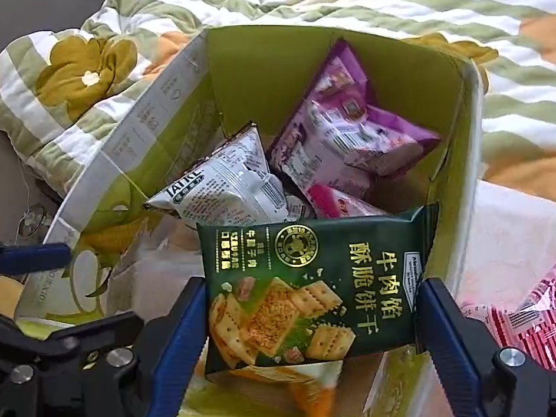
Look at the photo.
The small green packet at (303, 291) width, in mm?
45 millimeters.
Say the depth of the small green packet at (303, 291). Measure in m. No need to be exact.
0.11 meters.
